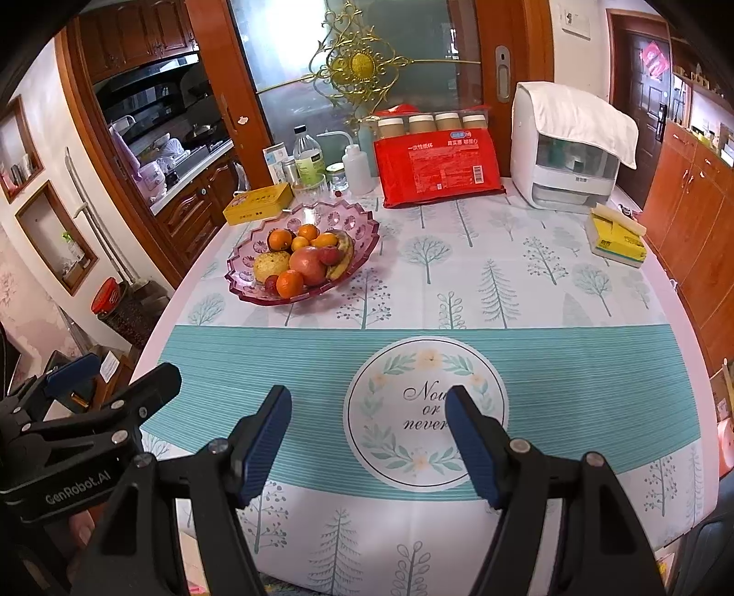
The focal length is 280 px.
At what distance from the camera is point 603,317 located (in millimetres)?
342

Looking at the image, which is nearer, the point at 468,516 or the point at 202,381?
the point at 468,516

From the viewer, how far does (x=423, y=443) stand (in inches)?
11.70

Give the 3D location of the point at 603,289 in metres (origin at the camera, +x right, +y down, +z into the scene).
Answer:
(0.426, -0.048, 0.374)

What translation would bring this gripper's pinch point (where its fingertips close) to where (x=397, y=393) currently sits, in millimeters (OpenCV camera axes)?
(36, 61, 212)

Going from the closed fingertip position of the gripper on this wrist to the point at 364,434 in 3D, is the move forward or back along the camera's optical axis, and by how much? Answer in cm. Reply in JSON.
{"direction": "forward", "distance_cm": 18.5}

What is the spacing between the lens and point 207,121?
151.6 cm

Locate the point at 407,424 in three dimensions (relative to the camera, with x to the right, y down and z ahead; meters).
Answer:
(0.047, 0.130, 0.314)

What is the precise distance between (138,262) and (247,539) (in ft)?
5.07

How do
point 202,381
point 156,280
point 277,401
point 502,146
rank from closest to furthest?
point 277,401 → point 202,381 → point 502,146 → point 156,280

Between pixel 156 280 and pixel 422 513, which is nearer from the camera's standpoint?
pixel 422 513

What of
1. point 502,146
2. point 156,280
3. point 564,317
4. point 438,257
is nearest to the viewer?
point 564,317

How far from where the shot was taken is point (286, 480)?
289mm

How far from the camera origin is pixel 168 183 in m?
1.15

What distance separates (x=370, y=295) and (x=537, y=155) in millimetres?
453

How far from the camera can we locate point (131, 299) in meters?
1.07

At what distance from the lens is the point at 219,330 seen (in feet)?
1.50

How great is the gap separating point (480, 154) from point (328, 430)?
61.5cm

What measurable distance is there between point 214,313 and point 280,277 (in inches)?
7.58

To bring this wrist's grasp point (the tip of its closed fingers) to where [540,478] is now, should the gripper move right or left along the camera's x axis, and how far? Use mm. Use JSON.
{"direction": "right", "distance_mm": 50}

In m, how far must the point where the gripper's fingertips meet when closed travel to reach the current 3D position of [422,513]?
0.22

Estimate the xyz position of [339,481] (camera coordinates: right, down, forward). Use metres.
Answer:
(-0.033, 0.191, 0.283)

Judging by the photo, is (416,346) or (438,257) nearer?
(416,346)

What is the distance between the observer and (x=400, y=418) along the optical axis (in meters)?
0.32

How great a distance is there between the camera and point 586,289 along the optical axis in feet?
1.25

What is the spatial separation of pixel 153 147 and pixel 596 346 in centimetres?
219.3

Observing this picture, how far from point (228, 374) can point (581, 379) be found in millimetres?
523
